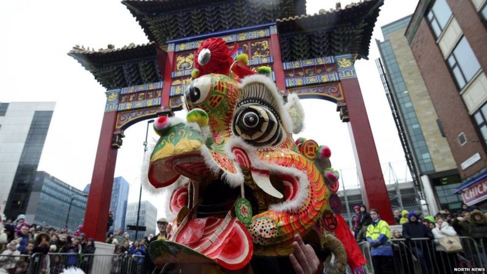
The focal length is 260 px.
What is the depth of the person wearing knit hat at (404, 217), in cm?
551.6
